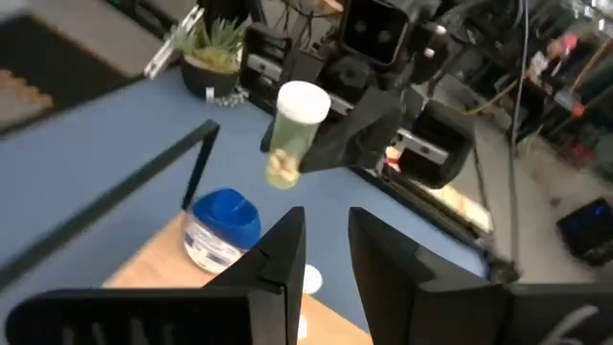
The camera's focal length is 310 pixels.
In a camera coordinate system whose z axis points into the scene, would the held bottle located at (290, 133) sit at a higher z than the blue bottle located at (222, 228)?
No
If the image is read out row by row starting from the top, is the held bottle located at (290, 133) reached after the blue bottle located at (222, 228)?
No
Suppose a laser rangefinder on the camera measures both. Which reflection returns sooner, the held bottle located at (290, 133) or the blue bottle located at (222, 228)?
The held bottle
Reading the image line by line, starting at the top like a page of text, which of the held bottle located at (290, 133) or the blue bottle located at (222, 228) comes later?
The blue bottle
